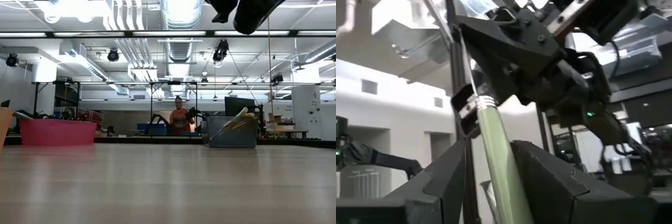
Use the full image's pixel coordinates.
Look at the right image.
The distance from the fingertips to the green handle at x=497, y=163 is 0.009 meters.
